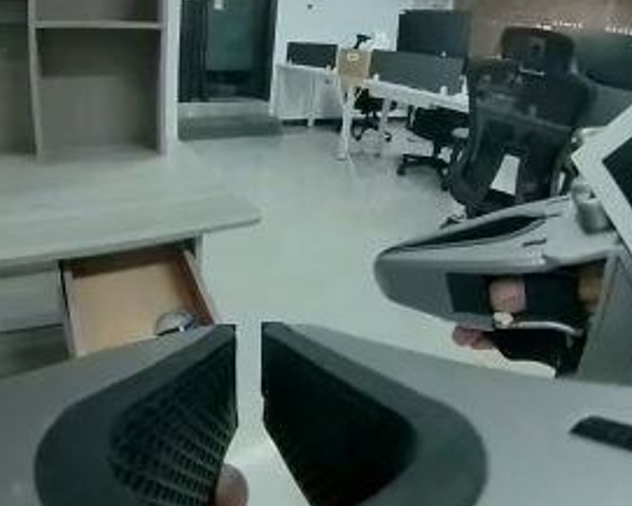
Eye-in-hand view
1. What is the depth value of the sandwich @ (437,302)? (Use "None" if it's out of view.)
None
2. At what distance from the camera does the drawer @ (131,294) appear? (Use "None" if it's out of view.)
Roughly 49.3 centimeters.
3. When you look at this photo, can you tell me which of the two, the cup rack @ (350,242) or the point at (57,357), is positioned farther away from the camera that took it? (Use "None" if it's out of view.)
None
